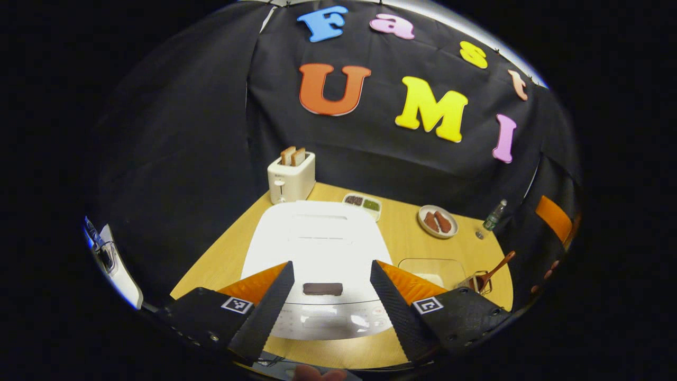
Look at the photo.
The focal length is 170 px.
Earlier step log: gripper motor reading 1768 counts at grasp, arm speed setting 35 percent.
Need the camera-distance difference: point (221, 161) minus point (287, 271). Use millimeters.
That's about 466 millimeters.
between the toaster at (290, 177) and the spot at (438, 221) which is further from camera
The spot at (438, 221) is farther.
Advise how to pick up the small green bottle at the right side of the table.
Grip its body gently, keep upright
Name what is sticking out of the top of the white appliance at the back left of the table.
Slices of bread
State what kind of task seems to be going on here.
Preparing food, likely breakfast
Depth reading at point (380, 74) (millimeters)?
It's 523 millimeters away.
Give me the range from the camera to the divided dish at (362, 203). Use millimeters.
About 606 millimeters from the camera.
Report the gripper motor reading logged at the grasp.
1768 counts
